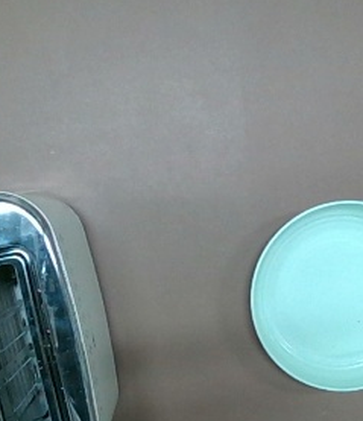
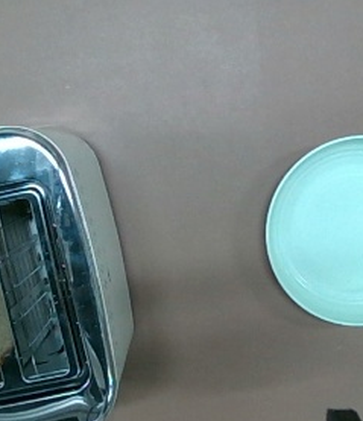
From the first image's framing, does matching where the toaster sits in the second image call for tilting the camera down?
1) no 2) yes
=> 2
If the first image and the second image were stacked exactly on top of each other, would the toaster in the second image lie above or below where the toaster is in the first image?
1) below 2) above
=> 2
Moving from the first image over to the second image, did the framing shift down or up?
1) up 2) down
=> 2
